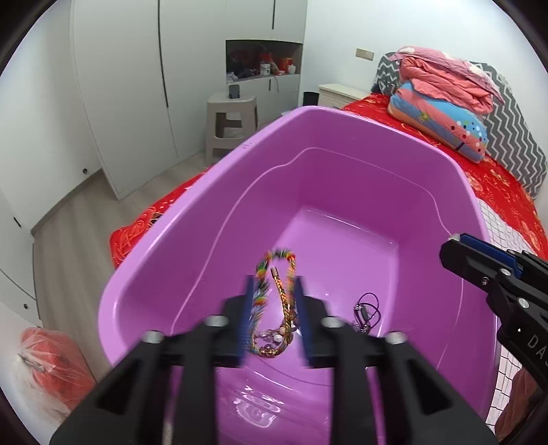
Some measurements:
If you measured straight from the spot at pixel <226, 91> to the spot at pixel <285, 212> with a ruler, what would you get? Reply in plain English.

The actual distance between the spot at pixel <226, 91> and the spot at pixel <285, 212> is close to 127.6 cm.

Distance between the spot at pixel <213, 132> and the spot at pixel <322, 154> please
Reply in plain English.

The vector from the spot at pixel <213, 132> to the spot at pixel <322, 154> has a length of 109.7 cm.

how much behind the spot at pixel <408, 223> is the spot at pixel <282, 63>
Reply in plain English.

From the viewpoint, the spot at pixel <282, 63> is farther than the spot at pixel <408, 223> by approximately 141.6 cm.

